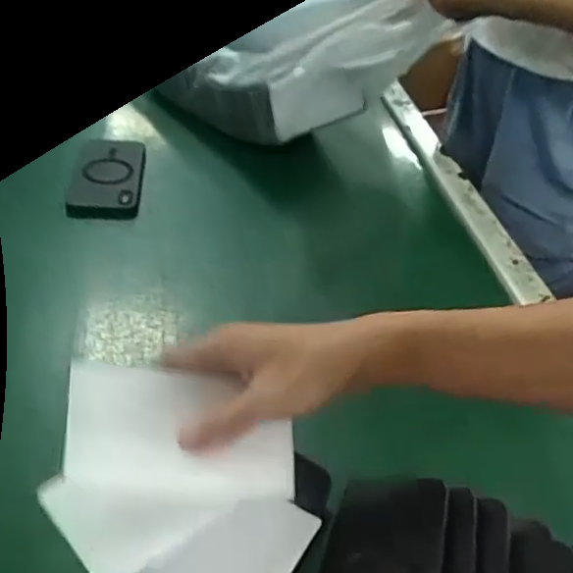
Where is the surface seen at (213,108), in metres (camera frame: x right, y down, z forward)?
(-0.108, -0.262, 0.867)

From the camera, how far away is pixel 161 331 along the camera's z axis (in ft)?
1.670

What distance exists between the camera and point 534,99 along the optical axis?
0.687 meters

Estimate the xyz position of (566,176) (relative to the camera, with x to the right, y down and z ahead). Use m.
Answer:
(0.347, -0.137, 0.729)

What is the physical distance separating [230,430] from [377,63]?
484 millimetres

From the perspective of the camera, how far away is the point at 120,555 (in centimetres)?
31.0

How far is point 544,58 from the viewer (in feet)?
2.219

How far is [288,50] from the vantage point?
0.690m

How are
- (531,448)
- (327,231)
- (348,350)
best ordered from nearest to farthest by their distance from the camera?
(348,350) → (531,448) → (327,231)

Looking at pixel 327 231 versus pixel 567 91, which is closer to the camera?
pixel 567 91

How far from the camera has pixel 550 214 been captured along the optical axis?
0.768 meters

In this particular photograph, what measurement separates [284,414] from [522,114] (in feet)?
1.747

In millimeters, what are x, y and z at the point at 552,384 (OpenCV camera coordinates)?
(143, 53, 317)

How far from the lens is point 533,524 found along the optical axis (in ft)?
1.186

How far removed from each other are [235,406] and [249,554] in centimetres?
8.5

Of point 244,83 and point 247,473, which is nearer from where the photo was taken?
point 247,473

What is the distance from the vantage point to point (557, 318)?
31.5 cm

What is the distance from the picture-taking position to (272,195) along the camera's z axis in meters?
0.792

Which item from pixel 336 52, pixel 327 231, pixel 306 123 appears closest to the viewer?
pixel 336 52

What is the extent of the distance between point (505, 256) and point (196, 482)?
44.7 centimetres

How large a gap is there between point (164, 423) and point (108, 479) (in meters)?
0.042

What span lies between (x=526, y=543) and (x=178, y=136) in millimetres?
637

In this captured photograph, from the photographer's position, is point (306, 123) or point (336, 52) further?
point (306, 123)
